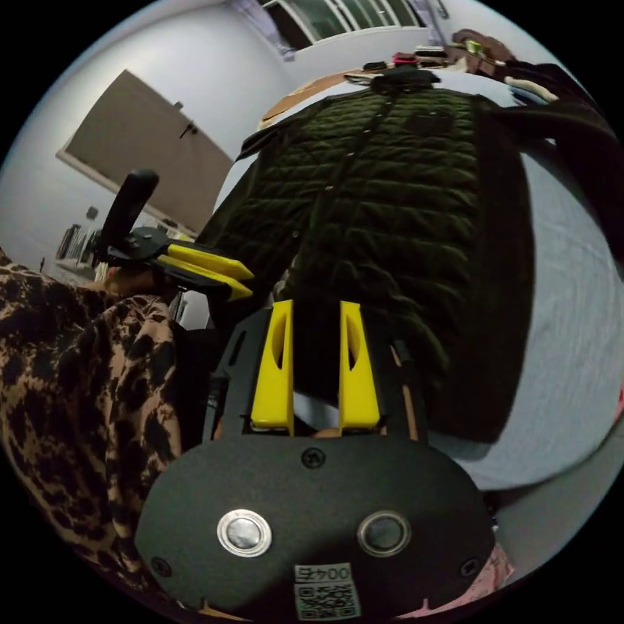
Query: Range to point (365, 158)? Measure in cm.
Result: It's 27.8cm away.
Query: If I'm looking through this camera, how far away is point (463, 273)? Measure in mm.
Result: Approximately 172mm.
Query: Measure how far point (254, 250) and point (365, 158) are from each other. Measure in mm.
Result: Around 262mm.
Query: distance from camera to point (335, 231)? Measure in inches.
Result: The depth is 10.2in.
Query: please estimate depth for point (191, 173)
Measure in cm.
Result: It's roughly 140.5cm from the lens.
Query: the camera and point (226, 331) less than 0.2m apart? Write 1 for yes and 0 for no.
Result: 0
